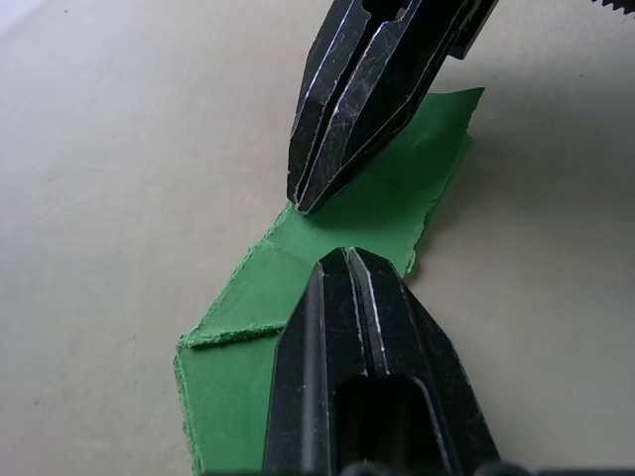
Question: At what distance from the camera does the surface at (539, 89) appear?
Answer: about 14.7 centimetres

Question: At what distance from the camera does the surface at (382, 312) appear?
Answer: about 6.6 centimetres

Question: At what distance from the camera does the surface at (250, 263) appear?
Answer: about 10.7 centimetres

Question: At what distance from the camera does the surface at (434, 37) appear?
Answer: about 9.5 centimetres

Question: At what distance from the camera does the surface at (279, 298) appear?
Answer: about 10.1 centimetres

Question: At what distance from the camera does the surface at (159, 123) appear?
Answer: about 13.8 centimetres

